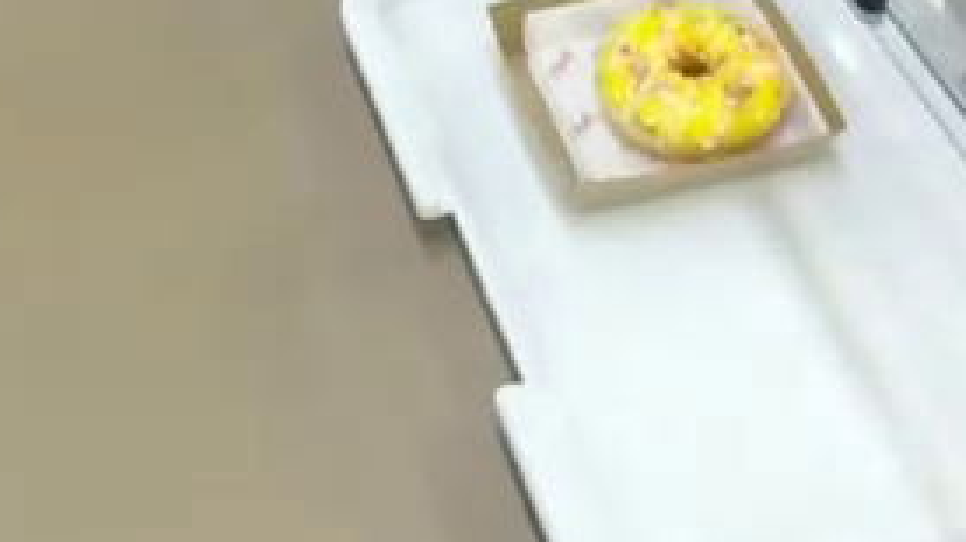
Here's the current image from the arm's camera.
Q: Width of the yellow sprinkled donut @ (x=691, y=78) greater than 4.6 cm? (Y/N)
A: Y.
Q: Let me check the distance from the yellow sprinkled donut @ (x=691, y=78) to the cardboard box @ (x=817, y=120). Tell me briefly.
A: roughly 6.7 cm
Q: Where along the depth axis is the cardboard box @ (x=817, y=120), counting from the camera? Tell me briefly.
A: Close to 60.1 cm.
